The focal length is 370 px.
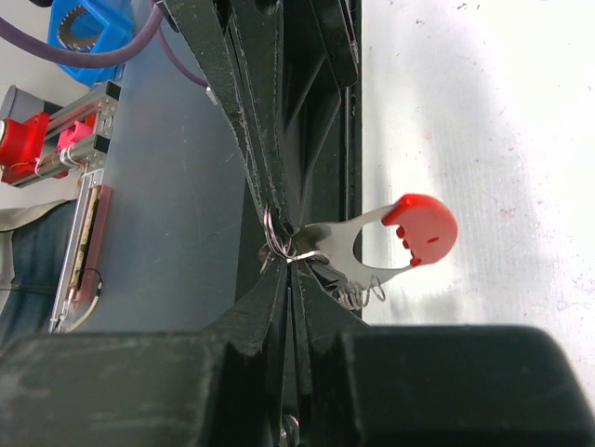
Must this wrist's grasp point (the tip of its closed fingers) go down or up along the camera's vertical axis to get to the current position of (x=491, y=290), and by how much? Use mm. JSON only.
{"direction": "down", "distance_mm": 34}

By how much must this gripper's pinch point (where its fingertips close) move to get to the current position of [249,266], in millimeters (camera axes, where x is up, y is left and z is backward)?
(-33, 50, -277)

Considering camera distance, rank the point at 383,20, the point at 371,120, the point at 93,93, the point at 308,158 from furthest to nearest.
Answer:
the point at 93,93 → the point at 383,20 → the point at 371,120 → the point at 308,158

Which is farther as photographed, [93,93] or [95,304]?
[93,93]

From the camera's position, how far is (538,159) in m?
0.287

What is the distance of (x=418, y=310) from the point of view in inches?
12.16

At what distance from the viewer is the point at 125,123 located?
695 millimetres

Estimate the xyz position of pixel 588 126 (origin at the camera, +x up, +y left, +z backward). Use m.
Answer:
(0.073, -0.222, -0.274)

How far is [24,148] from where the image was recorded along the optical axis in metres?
0.833

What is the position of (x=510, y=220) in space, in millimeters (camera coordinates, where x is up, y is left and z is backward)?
(2, -170, -287)

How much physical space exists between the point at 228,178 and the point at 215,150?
0.059 meters

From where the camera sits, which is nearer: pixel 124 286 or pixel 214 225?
pixel 214 225

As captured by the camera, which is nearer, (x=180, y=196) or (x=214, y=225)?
(x=214, y=225)

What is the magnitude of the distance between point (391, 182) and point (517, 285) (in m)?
0.140

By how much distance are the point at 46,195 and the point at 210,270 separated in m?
0.816

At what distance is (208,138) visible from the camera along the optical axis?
0.536m

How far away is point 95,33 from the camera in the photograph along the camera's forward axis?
77.9 centimetres

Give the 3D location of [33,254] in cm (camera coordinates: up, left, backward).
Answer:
(-7.7, 62.4, -86.3)

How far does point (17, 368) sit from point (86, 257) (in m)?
0.646

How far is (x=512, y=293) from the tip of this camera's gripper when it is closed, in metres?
0.211

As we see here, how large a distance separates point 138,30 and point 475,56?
2.279 ft

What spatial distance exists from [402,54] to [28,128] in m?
0.878

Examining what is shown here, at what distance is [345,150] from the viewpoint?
396mm

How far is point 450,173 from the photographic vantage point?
32.4 centimetres

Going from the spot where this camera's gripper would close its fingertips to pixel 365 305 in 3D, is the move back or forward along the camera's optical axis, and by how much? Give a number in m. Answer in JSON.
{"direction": "forward", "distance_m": 0.184}

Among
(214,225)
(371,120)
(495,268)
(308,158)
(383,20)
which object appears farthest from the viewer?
(214,225)

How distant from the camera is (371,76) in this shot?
1.316ft
